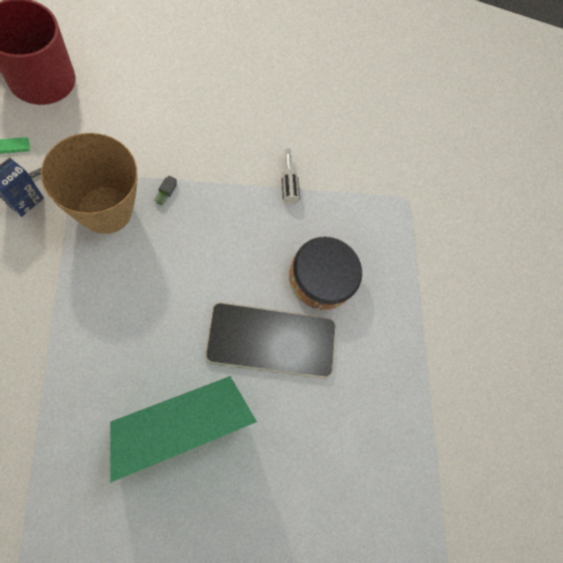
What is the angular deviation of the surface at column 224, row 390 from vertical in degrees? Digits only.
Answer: 31
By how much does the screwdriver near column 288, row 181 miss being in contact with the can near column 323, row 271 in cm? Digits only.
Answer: 6
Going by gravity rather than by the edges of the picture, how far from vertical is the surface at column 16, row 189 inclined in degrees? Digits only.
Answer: 0
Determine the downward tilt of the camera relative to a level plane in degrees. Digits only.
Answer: 70
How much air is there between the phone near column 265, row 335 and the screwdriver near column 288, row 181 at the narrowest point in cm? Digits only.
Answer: 14
